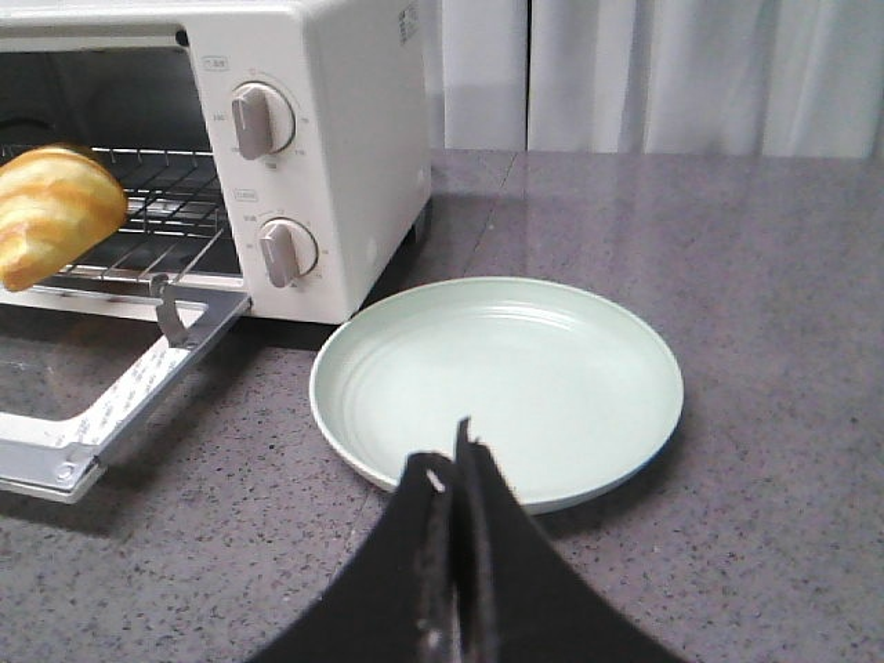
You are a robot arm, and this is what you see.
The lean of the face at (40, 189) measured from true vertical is 60 degrees.
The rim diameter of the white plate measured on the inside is 18.5 cm.
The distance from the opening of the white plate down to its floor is 2.4 cm.
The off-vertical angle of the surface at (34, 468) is 84 degrees.
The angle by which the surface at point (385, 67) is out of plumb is 0 degrees.
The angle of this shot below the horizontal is 34 degrees.
